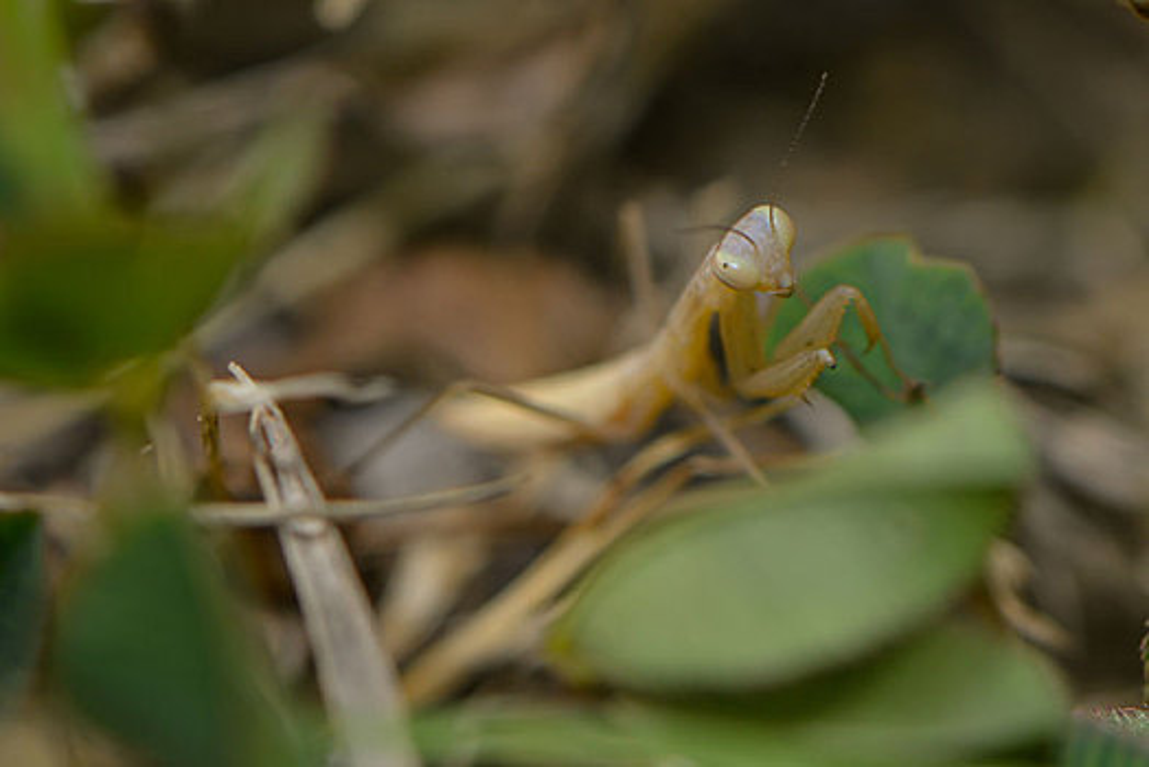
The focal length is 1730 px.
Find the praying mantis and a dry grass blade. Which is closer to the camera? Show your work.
Praying mantis: at (685, 353), depth ~ 13.0 cm
Dry grass blade: at (360, 507), depth ~ 10.5 cm
Compare the depths: 10.5 < 13.0
Answer: dry grass blade
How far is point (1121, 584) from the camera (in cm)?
13.6
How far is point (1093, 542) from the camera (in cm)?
13.8
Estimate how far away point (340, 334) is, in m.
0.150
